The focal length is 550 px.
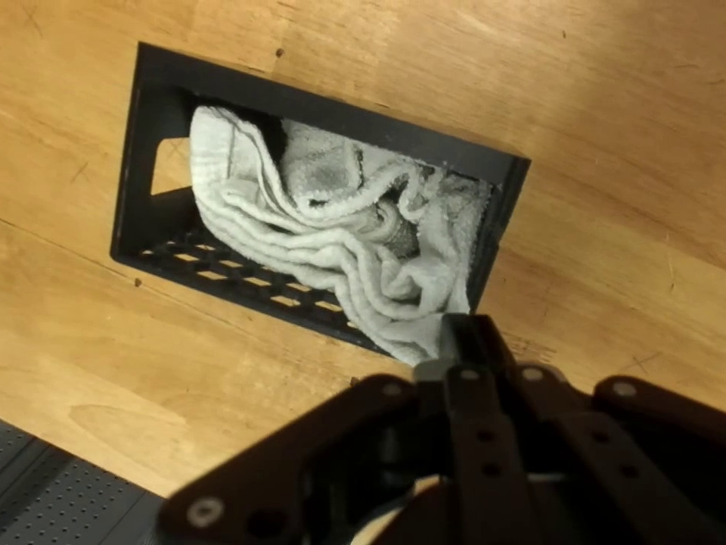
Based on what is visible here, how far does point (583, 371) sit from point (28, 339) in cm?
36.7

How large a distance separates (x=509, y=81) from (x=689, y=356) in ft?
0.599

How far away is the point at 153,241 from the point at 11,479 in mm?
843

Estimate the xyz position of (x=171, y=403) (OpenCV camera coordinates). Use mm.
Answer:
(-131, 89, 380)

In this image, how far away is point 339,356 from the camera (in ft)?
1.142

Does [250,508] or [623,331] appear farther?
[623,331]

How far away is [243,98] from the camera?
187mm

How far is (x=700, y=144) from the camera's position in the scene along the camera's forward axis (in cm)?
28.1

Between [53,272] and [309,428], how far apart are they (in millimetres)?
329

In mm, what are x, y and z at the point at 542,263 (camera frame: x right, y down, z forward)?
(101, -5, 310)

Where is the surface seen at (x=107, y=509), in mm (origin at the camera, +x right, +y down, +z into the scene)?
(-479, 444, 1042)

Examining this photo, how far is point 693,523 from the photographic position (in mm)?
74

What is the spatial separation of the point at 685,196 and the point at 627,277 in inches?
1.99

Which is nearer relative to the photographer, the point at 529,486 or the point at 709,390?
the point at 529,486

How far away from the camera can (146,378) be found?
1.241 feet

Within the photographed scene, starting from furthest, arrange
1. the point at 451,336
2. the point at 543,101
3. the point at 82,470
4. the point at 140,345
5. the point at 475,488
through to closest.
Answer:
the point at 82,470 > the point at 140,345 > the point at 543,101 > the point at 451,336 > the point at 475,488

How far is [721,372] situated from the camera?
30.8cm

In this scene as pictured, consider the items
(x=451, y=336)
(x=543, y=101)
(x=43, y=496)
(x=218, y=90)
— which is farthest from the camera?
(x=43, y=496)

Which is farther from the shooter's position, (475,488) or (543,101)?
(543,101)

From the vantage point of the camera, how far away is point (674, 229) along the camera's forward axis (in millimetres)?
293

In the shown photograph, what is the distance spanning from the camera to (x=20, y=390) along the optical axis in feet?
1.314

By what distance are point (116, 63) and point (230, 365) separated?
0.195 metres

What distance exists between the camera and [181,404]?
0.379 metres
